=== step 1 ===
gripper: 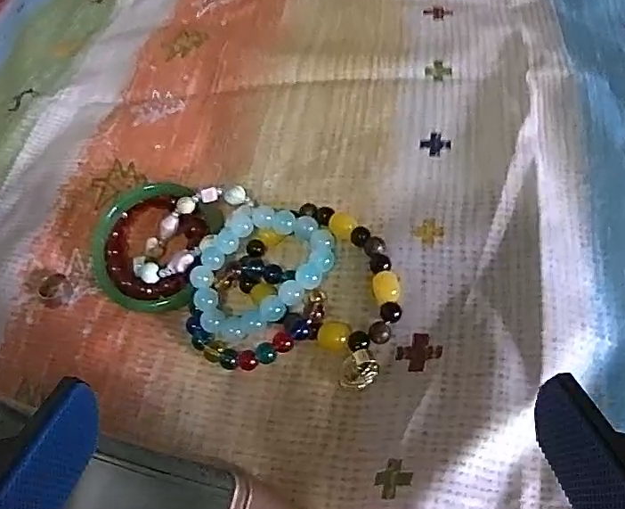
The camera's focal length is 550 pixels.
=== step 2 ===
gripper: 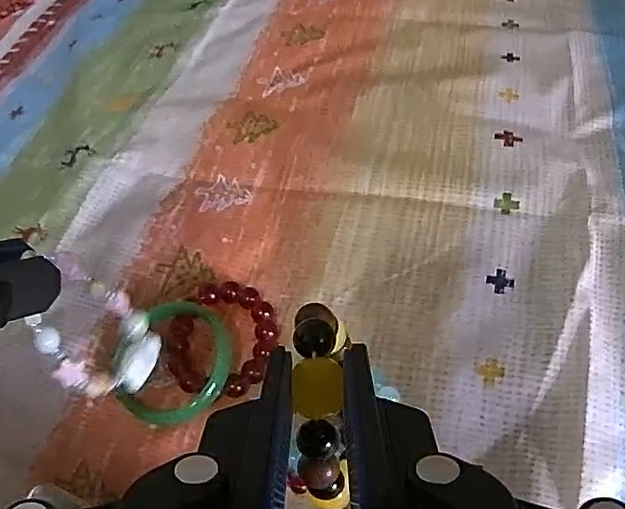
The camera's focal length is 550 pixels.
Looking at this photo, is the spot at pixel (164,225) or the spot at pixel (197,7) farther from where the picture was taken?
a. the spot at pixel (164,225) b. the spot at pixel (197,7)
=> b.
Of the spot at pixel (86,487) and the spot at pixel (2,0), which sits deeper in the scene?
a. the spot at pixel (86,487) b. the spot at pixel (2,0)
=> b.
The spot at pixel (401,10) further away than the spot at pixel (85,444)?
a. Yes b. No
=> a.
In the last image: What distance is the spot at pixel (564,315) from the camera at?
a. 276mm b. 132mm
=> a.
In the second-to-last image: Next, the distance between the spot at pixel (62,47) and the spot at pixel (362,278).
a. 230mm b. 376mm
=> b.
